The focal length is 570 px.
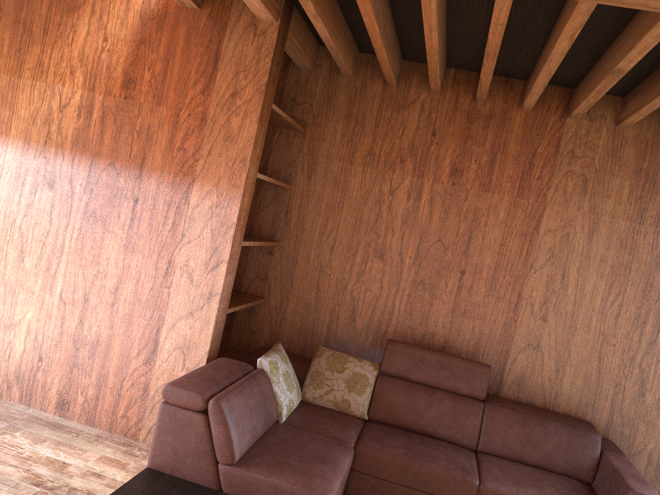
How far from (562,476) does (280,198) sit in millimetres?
2327

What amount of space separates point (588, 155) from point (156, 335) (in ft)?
8.79

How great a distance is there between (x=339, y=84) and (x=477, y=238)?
1.32m

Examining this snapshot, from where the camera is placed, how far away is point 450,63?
11.4 feet

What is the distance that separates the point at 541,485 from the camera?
2.86m

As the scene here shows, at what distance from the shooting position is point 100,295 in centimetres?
308

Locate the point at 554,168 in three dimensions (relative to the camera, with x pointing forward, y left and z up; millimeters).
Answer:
(3447, -1298, 496)

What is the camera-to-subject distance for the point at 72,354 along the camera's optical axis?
3113 mm

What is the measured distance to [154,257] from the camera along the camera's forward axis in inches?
119

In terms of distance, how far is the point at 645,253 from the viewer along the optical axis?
11.0ft

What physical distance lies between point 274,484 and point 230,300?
4.28 ft

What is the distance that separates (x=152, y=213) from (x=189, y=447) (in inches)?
49.4

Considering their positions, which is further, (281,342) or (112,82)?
(281,342)

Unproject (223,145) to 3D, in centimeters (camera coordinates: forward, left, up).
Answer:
(294, 60, 54)

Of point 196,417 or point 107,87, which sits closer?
point 196,417

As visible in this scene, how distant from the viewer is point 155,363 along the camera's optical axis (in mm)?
3023

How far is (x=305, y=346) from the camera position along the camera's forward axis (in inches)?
147

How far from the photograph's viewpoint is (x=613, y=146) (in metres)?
3.38

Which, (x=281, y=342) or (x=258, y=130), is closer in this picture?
(x=258, y=130)

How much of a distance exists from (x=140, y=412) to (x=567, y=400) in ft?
8.09

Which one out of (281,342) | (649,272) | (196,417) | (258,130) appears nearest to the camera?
(196,417)

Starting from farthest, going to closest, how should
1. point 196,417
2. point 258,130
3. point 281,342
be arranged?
point 281,342 → point 258,130 → point 196,417

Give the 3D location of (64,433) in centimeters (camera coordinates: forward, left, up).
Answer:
(295, 142, -94)
